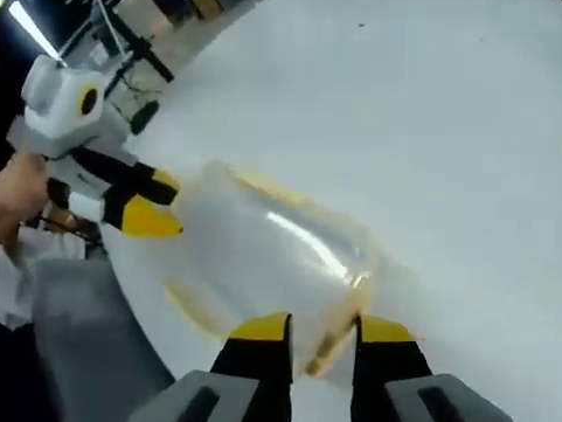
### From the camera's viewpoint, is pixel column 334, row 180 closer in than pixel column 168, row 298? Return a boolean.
True

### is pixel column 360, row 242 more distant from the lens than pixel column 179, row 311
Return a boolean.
False

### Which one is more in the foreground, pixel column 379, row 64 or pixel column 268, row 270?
Pixel column 268, row 270

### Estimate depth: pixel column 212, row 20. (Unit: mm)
3396 mm

